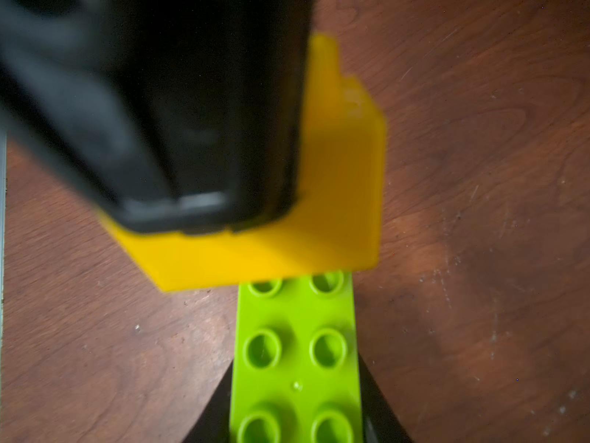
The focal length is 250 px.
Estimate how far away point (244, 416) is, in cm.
6.1
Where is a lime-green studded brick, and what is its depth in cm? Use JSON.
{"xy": [295, 397], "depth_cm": 6.2}
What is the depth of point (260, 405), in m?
0.061
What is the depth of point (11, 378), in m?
0.140
